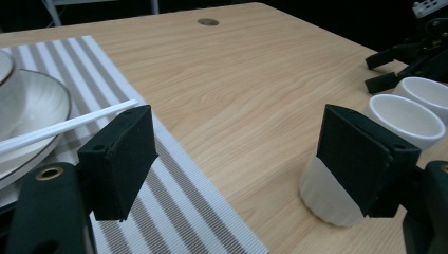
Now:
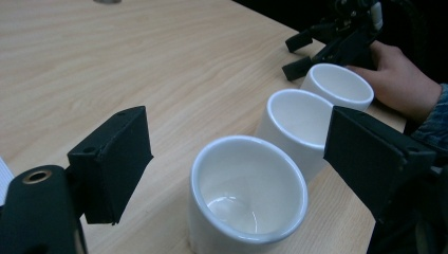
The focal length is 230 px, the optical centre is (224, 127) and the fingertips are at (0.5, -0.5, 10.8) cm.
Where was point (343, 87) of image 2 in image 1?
[437, 96]
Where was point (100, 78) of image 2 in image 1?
[216, 81]
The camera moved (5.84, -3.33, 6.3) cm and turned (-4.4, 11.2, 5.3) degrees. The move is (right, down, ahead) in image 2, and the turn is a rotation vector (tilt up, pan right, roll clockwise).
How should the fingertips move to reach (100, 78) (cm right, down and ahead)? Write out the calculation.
In image 1: (216, 81)
Lens distortion: small
Without the rotation = (216, 81) rotated by (4.4, -11.2, -5.3) degrees = (164, 64)
Parallax in x = 164 - 100 = 64 px
Pixels from centre = 164 - 224 = -60 px
Depth = (focal length * move right - pixels from centre * move ahead) / parallax = (230 * 5.84 - (-60) * 6.3) / 64 = (1343.2 - (-378)) / 64 = 1721.2 / 64 = 26.9 cm
Right of the camera = (x - centre x) * depth / focal length = (100 - 224) * 26.9 / 230 = -14.5 cm
Down from the camera = (y - centre y) * depth / focal length = (78 - 127) * 26.9 / 230 = -5.7 cm
From the fingertips = (right, down, depth) - fingertips = (-14.5, -5.7, 26.9) - (0.5, -0.5, 10.8) = (-15.0, -5.2, 16.1) cm
Between the fingers? no
